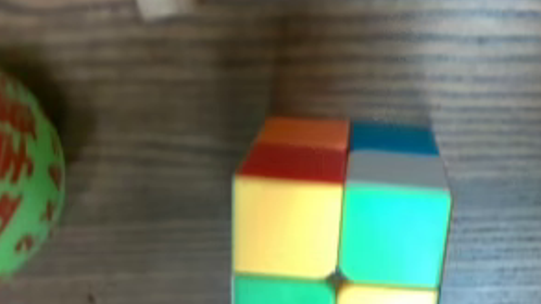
Q1. What's farther from the viewpoint: pixel <525, 260> or pixel <28, 130>?
A1. Pixel <525, 260>

Q2. What depth would a depth sensor at the camera report for pixel <536, 275>?
A2. 18.5 centimeters

Q3. Estimate the camera's range to pixel <317, 299>.
A3. 14.2 centimeters

Q4. What's the distance to pixel <410, 164> from the camera position?
A4. 14.7 centimeters

Q5. Does pixel <515, 212> fall at a range of less than 44 centimeters from the camera?
A5. Yes

